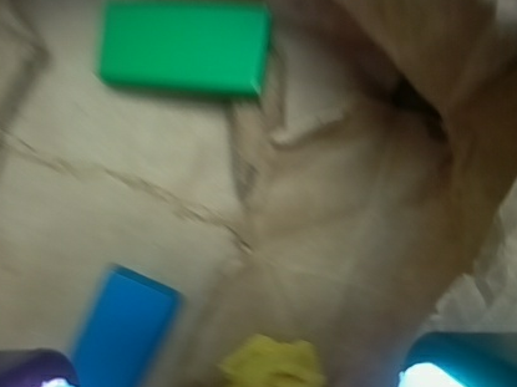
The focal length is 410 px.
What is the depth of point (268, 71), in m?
0.151
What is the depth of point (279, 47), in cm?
16.0
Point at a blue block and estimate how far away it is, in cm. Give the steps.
Pixel: (128, 324)
Edge pixels: (81, 333), (149, 364)
Size in the image = √((149 − 81)² + (364 − 333)²) = 75 px
Real size ≈ 2.9 cm
Distance = focal length × real size ÷ size in the image = 410 × 2.9 ÷ 75 = 15.9 cm
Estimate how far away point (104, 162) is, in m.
0.167
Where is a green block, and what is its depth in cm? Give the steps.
Pixel: (206, 47)
Edge pixels: (180, 90), (188, 2)
Size in the image = √((188 − 180)² + (90 − 2)²) = 88 px
Real size ≈ 3.0 cm
Distance = focal length × real size ÷ size in the image = 410 × 3.0 ÷ 88 = 14.0 cm
